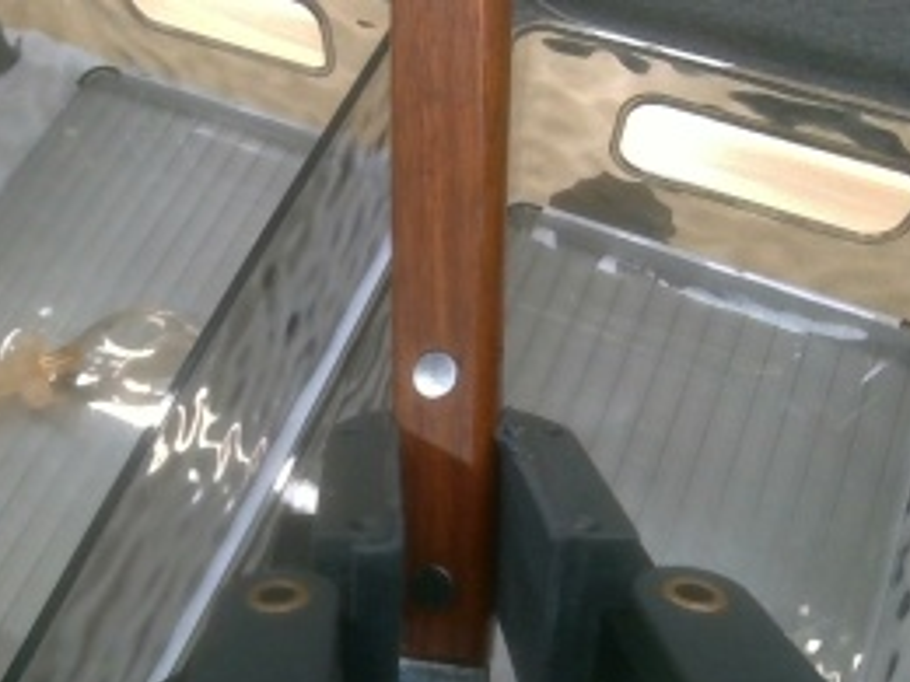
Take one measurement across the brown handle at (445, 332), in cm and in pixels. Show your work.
True size ≈ 1.2 cm
Edge pixels: (393, 332), (498, 332)
Size in the image = 498 − 393 = 105 px
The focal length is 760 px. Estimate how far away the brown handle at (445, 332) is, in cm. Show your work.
Depth = focal length × true size / size in the image = 760 × 1.2 / 105 = 8.7 cm
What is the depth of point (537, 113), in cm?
23.9
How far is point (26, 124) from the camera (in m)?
0.306
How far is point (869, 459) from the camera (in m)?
0.232
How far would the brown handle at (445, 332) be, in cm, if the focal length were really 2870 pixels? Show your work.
Depth = focal length × true size / size in the image = 2870 × 1.2 / 105 = 32.8 cm
